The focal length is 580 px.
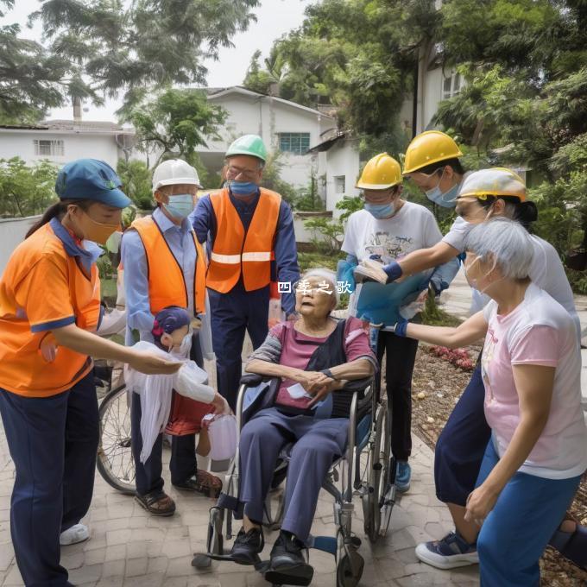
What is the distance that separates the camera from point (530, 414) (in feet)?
5.79

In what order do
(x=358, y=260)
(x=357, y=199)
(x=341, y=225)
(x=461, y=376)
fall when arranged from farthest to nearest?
(x=341, y=225) → (x=357, y=199) → (x=461, y=376) → (x=358, y=260)

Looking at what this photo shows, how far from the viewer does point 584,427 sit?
1892 mm

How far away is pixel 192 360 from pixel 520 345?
185 centimetres

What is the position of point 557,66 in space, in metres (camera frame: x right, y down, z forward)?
(5.86, -5.03, 12.88)

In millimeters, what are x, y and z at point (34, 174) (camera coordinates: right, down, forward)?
(-4926, -2262, 11047)

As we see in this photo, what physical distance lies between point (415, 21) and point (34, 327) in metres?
19.5

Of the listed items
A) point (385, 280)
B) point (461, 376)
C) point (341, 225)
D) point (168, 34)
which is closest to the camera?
point (385, 280)

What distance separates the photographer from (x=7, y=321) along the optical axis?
7.08 ft

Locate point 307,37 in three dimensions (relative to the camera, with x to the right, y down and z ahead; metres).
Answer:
(0.64, -11.58, 26.23)

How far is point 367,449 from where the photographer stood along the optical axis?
351 cm

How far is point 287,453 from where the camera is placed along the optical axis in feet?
8.41

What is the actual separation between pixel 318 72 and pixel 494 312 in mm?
30500

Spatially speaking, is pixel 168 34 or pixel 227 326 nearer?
pixel 227 326

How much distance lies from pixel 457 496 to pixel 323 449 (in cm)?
65

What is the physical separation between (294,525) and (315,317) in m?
1.05

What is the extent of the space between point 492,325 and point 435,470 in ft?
2.87

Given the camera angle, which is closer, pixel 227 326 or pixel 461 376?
pixel 227 326

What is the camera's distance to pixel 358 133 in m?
20.2

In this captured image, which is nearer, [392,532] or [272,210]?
[392,532]

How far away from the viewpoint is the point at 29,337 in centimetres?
214

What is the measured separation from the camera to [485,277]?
6.22ft

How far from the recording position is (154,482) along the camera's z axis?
3.12m
